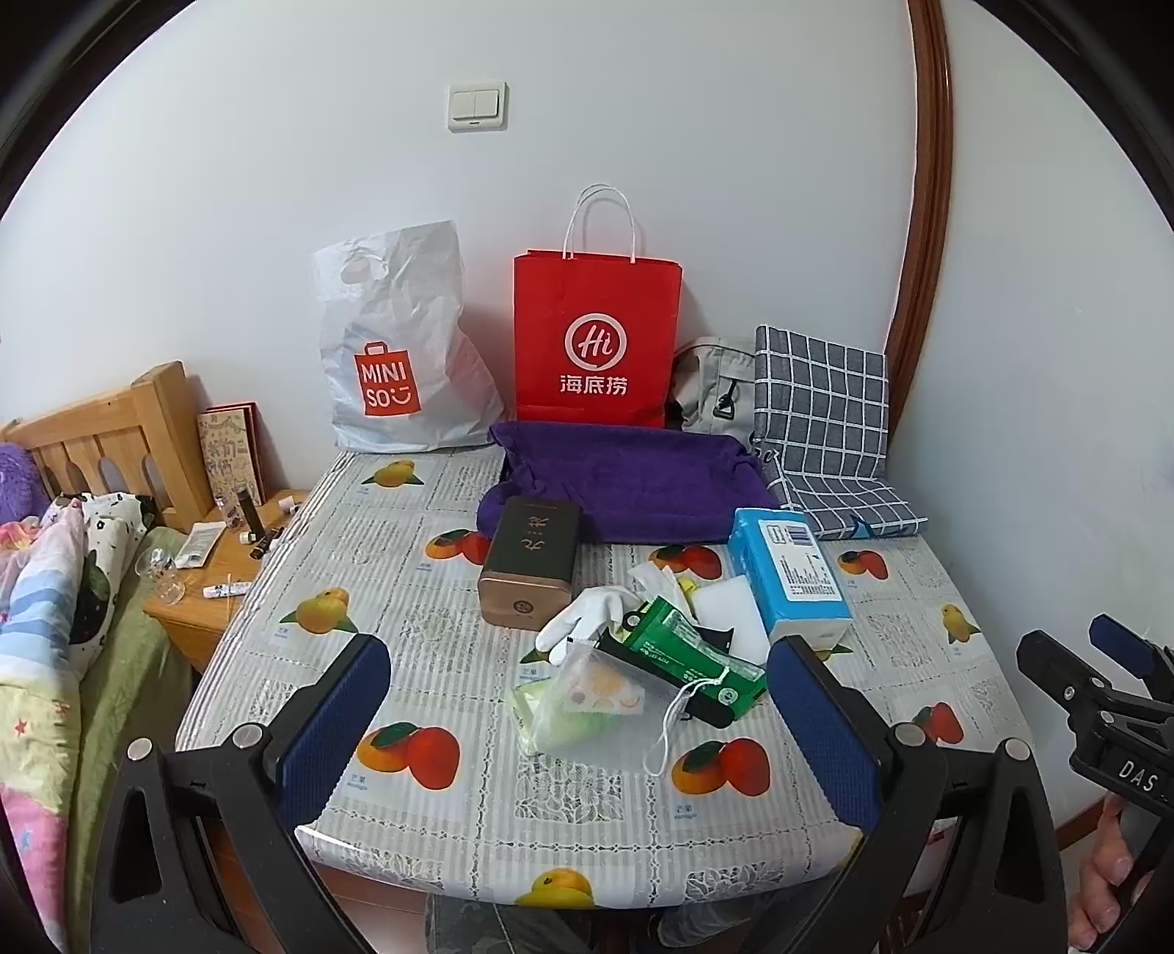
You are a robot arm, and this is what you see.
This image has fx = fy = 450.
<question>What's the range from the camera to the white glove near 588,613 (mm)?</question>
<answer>366 mm</answer>
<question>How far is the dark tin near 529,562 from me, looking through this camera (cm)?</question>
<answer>38.6 cm</answer>
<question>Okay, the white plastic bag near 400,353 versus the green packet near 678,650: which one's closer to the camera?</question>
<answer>the green packet</answer>
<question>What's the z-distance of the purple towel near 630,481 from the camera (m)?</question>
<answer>0.597 m</answer>
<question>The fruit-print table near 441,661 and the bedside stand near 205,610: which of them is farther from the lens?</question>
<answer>the bedside stand</answer>
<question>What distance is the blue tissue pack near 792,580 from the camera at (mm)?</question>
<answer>390 mm</answer>
